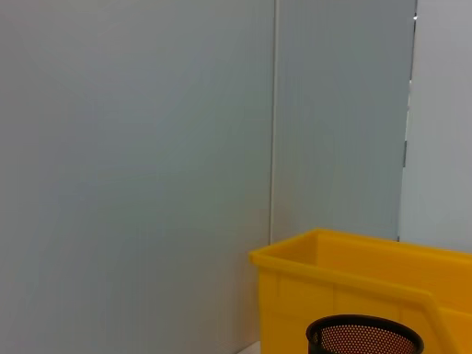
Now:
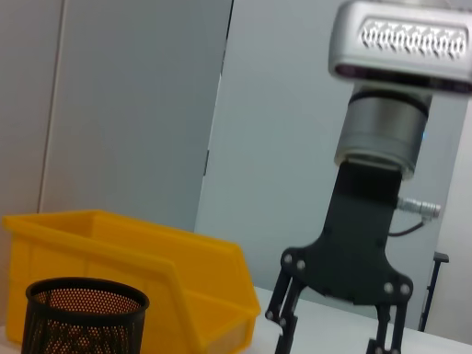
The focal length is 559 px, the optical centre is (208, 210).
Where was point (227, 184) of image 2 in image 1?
[432, 172]
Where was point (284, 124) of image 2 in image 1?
out of view
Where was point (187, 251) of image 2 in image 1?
[421, 264]
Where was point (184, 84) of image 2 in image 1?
[379, 81]
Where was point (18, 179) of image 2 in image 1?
[252, 214]
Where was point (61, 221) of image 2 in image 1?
[292, 246]
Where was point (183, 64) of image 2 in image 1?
[377, 63]
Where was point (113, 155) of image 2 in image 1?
[324, 171]
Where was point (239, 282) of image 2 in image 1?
out of view
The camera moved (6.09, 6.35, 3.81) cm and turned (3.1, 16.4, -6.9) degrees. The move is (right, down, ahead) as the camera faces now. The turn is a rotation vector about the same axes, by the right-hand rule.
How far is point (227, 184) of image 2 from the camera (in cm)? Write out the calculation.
Same point in image 1: (432, 172)
Lens distortion: small
Without the rotation = (432, 172) rotated by (-3.1, -16.4, 6.9) degrees = (262, 220)
Shift in y = 220 - 184 = 36 px
Pixels from centre = 220 - 210 = 10 px
Depth = (focal length * move down - pixels from centre * move ahead) / shift = (559 * 6.35 - 10 * 3.81) / 36 = (3549.65 - 38.1) / 36 = 3511.55 / 36 = 97.5 cm
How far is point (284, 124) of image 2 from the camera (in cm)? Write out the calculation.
Same point in image 1: out of view, so can't triangulate
Depth by eye ~ 92.9 cm
